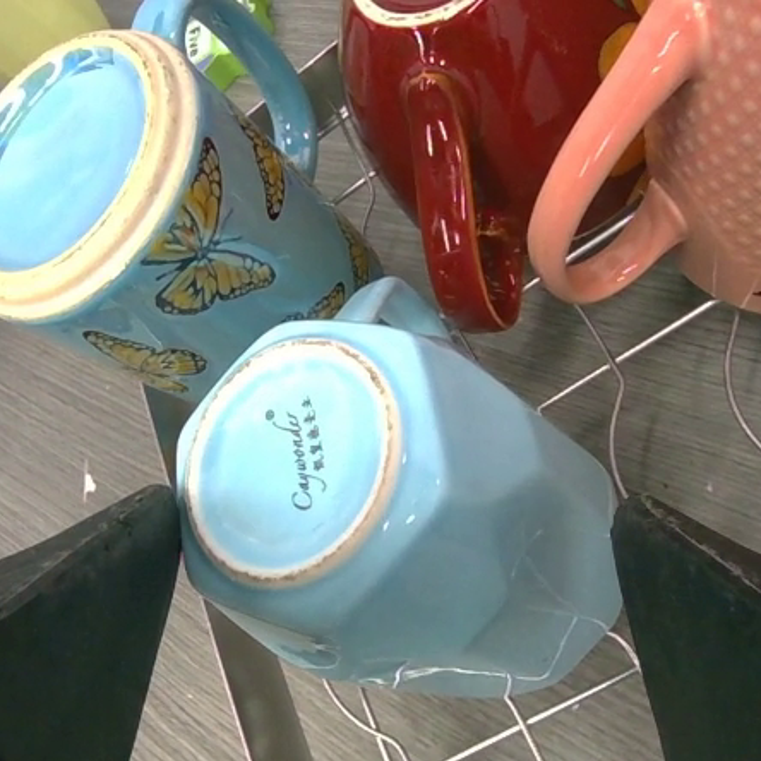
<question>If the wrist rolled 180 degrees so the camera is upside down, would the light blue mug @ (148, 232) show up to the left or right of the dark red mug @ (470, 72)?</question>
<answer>Right.</answer>
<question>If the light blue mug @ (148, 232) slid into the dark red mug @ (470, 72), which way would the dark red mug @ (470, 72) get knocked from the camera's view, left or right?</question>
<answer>Right.</answer>
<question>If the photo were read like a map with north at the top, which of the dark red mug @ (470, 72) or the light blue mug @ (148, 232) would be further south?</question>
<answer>The light blue mug.</answer>
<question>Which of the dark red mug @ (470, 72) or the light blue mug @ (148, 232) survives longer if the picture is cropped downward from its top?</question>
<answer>The light blue mug.</answer>
